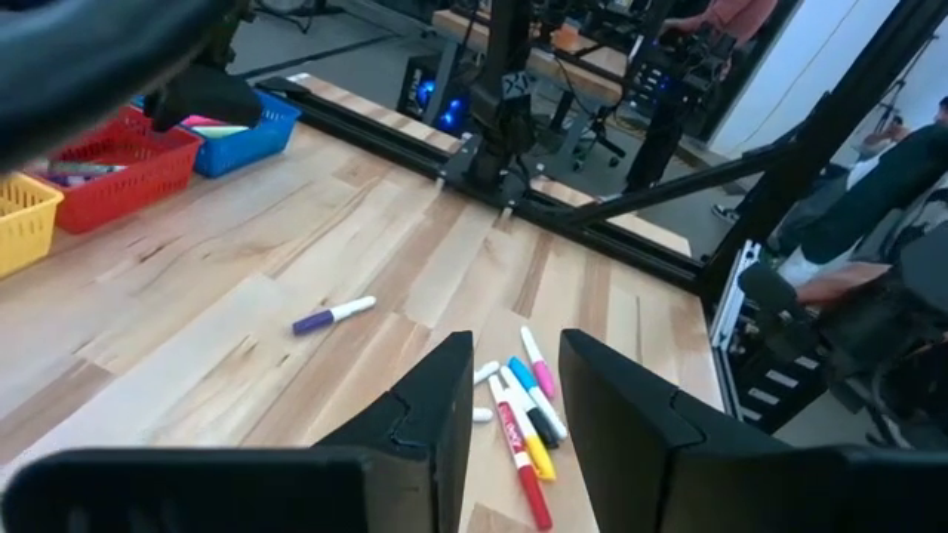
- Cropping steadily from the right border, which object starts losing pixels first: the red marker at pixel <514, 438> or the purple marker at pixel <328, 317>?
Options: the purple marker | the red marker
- the red marker
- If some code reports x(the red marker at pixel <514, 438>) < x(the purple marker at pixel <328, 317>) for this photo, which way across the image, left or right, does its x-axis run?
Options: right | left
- left
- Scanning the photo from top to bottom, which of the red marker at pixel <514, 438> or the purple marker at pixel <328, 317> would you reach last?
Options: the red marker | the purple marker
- the red marker
